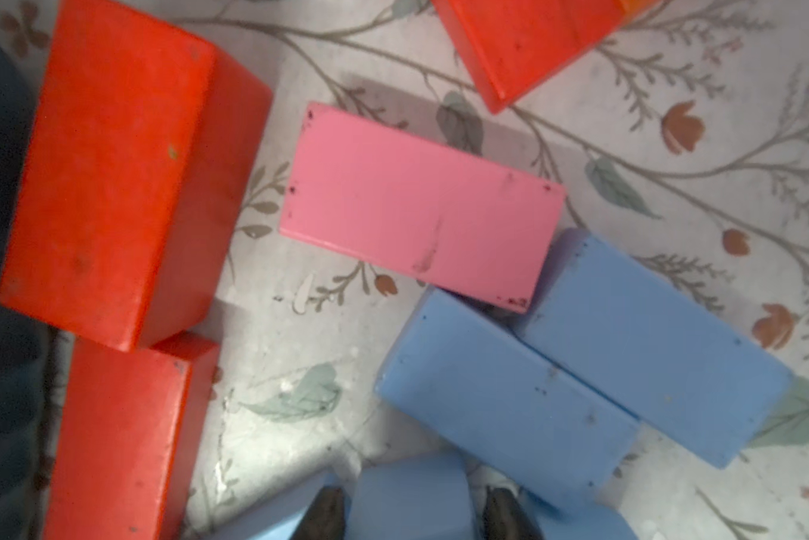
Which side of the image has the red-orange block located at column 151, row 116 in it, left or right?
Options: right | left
left
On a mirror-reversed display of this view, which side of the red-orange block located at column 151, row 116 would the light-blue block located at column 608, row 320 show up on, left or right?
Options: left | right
left
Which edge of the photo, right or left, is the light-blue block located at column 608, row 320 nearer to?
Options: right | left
right
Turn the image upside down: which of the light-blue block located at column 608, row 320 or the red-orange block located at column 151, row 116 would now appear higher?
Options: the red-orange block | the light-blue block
the light-blue block
